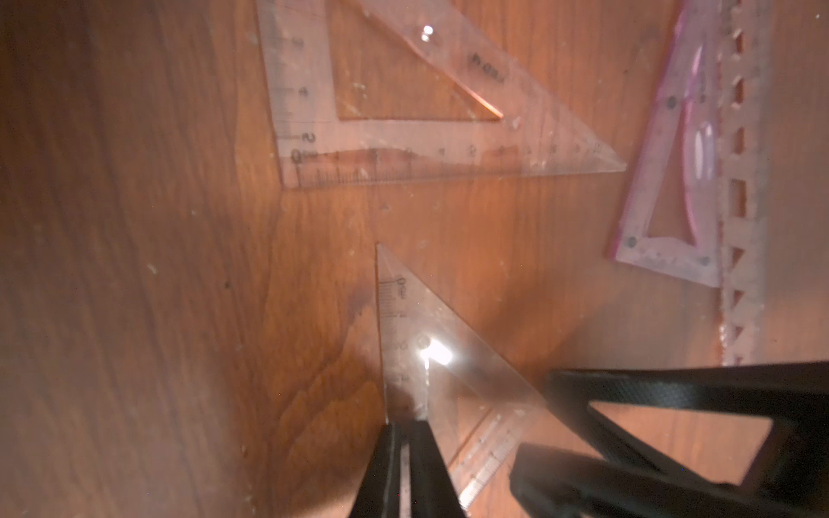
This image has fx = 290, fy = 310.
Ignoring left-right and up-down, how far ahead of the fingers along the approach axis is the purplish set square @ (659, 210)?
Around 49 mm to go.

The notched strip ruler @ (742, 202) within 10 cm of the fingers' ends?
no

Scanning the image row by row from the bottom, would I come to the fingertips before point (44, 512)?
No.

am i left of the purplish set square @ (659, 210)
yes

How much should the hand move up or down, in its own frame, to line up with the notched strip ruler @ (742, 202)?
It's 53 mm up.

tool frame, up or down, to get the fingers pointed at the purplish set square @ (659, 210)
It's up in the gripper's frame.

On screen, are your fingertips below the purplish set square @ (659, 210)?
Yes.

